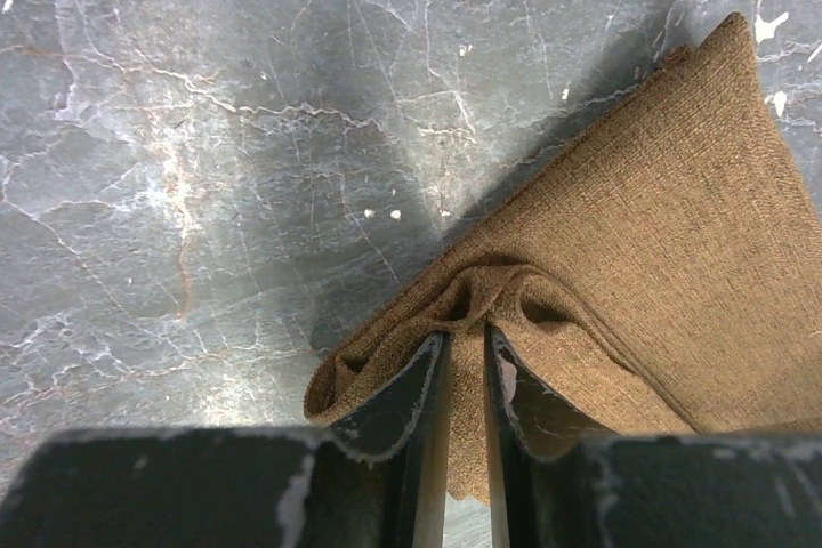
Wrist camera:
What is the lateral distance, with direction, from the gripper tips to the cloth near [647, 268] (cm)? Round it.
6 cm right
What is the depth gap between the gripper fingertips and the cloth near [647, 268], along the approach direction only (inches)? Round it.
Around 1 in
